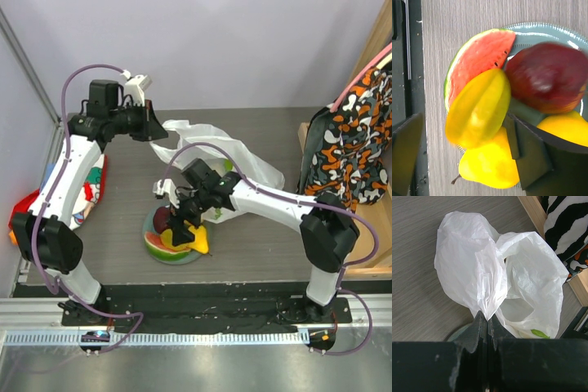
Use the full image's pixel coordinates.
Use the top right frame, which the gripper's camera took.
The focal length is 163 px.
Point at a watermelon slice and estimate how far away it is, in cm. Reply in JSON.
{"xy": [477, 58], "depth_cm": 19.2}
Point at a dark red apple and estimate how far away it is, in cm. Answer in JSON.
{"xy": [548, 78], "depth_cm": 15.3}
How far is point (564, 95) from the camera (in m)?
0.153
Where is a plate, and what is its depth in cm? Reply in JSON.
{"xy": [550, 28], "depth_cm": 20.2}
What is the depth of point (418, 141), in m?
0.137
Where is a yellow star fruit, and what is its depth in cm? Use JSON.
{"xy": [477, 109], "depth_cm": 15.8}
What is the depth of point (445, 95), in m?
0.197
